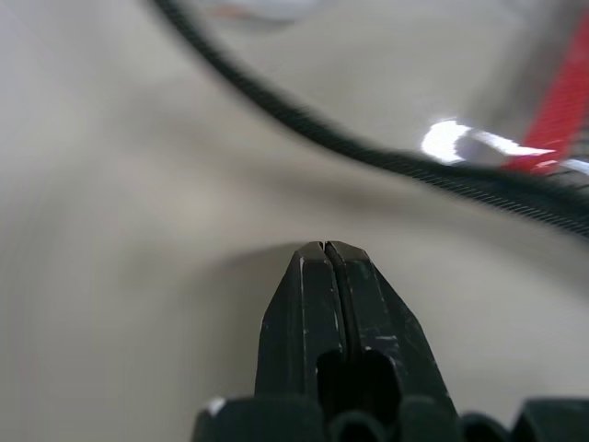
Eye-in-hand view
Prompt: Taking depth into account, what's the distance between the point at (337, 291) and the point at (192, 286)? Give it in m.
Response: ~0.04 m

Prompt: I'm wondering how far the point at (378, 313) is from the point at (264, 232). Give it in m.
Response: ~0.04 m

Prompt: distance camera the point at (264, 232)
Give it in m.
Response: ~0.10 m

Prompt: So how far away from us is the point at (273, 230) in this picture? Give it in m.
Response: ~0.10 m

Prompt: Say how far the point at (273, 230) is from the point at (282, 304). Give it in m.
Response: ~0.03 m

Prompt: I want to know how far the point at (337, 291) is from the camera. Give it in m.
Response: ~0.07 m

